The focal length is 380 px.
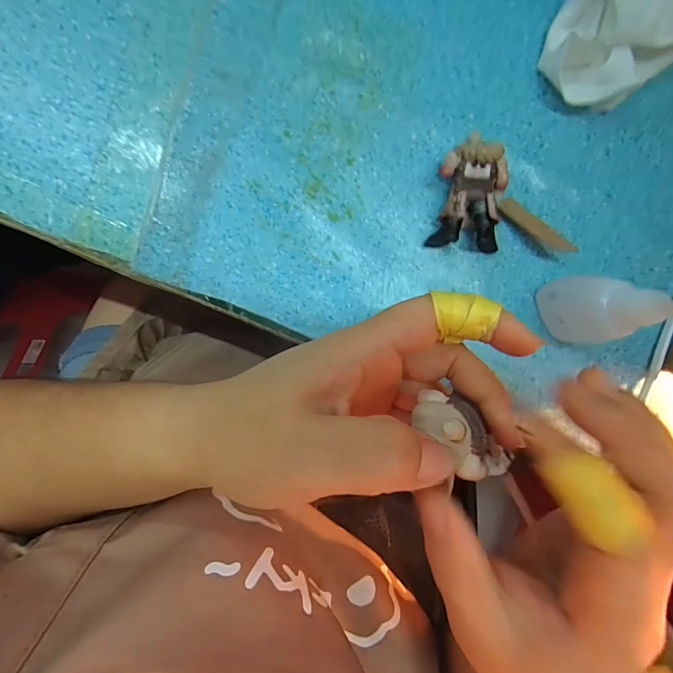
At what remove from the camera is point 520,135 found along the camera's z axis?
20.9 cm

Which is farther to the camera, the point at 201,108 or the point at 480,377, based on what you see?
the point at 201,108

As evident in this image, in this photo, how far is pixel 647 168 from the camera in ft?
0.702

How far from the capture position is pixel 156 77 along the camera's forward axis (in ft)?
0.656

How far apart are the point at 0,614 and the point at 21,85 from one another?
0.240 m

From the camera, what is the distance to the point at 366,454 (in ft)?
0.364

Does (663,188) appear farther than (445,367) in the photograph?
Yes

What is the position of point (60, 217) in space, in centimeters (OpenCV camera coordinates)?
(-14.6, -6.3, 20.3)

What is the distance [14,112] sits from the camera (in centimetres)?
19.8

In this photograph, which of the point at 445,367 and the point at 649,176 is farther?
the point at 649,176

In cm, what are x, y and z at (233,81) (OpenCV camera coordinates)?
(-5.4, -13.3, 20.0)

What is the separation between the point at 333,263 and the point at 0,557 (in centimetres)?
20.2

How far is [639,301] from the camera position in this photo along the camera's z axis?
154 mm

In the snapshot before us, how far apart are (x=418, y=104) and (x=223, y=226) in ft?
0.406

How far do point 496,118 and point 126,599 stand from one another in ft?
0.923

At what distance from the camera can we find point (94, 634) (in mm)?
133

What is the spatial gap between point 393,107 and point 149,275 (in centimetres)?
15.9

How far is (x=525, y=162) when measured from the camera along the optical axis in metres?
0.210

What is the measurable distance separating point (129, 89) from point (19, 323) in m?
0.662

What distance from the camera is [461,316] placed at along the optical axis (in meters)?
0.139

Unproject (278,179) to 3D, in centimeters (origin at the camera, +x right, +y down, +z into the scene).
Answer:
(-3.1, -8.4, 20.5)
